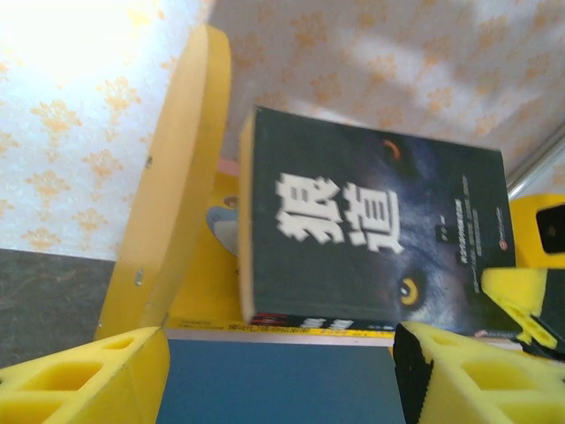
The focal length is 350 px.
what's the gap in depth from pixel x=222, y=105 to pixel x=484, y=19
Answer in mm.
376 mm
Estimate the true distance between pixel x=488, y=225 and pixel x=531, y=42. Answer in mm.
508 mm
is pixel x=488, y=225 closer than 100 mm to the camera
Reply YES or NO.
NO
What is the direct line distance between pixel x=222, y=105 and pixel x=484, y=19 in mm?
571 mm
